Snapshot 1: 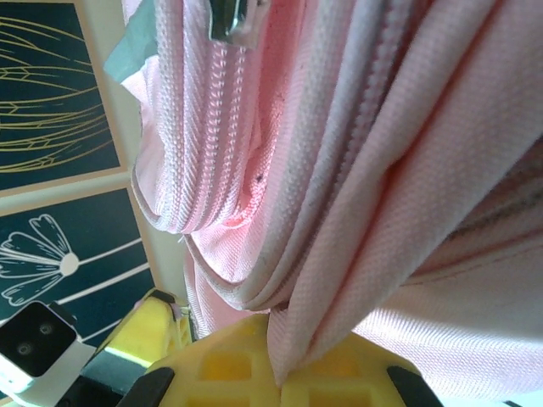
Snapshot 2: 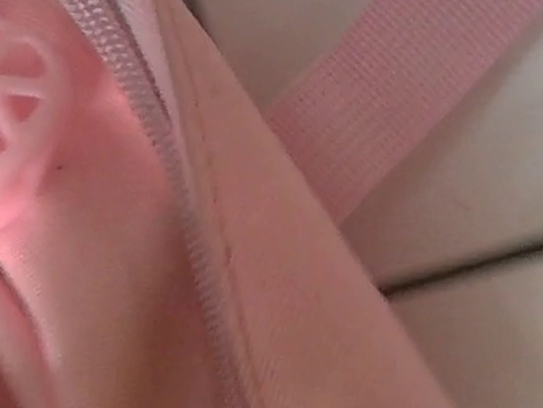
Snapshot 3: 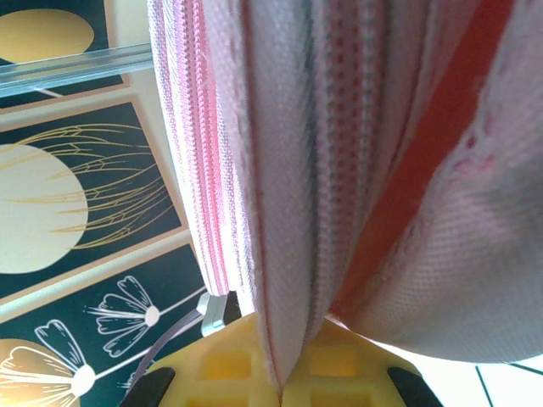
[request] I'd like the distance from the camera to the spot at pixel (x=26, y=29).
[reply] About 575 millimeters
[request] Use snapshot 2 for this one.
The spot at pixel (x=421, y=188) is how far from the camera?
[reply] About 139 millimeters
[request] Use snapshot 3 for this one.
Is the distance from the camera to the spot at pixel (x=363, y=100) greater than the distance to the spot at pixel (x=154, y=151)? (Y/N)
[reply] N
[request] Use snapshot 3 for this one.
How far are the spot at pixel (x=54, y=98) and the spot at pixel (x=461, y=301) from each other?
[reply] About 840 millimeters
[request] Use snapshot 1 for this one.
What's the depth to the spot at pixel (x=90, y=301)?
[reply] About 633 millimeters
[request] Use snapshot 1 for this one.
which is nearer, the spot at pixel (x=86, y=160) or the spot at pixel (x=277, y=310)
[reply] The spot at pixel (x=277, y=310)
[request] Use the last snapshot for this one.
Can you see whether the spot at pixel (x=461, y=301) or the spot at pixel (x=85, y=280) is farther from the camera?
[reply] The spot at pixel (x=85, y=280)
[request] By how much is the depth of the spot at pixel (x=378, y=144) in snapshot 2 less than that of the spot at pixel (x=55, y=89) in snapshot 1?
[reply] 456 millimeters
